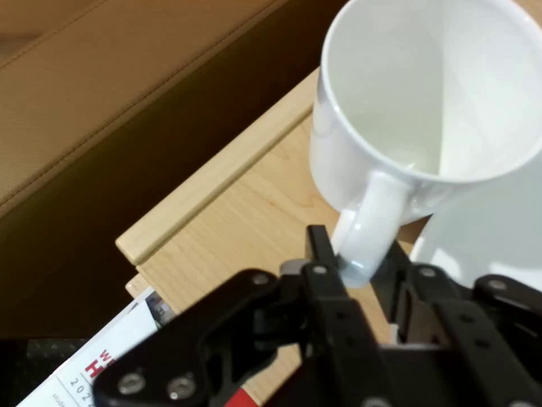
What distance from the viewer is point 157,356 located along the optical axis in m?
0.088

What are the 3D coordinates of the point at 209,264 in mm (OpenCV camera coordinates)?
(-33, 33, 224)

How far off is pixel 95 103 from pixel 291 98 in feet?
0.478

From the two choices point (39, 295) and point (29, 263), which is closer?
point (29, 263)

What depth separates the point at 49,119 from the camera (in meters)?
0.296

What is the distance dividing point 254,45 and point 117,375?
315 mm

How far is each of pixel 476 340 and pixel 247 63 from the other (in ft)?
1.036

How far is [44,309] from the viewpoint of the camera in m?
0.414

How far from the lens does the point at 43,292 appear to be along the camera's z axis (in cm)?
38.3

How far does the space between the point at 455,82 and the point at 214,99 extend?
213mm

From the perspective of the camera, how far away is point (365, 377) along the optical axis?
2.94 inches

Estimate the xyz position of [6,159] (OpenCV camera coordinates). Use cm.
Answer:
(-17.9, -3.0, 28.5)

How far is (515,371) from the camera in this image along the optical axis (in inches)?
3.02

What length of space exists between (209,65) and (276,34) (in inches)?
2.93

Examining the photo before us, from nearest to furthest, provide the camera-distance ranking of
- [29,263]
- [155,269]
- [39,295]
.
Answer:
[155,269] → [29,263] → [39,295]

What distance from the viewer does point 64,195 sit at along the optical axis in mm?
302

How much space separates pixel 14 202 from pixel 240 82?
20.0cm

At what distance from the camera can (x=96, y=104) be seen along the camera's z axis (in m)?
0.302

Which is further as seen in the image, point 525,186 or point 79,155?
point 79,155

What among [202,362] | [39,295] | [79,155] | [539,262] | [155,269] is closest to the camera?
[202,362]

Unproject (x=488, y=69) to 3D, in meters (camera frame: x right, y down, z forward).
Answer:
(0.097, -0.060, 0.184)

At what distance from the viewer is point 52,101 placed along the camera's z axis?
30.0 centimetres
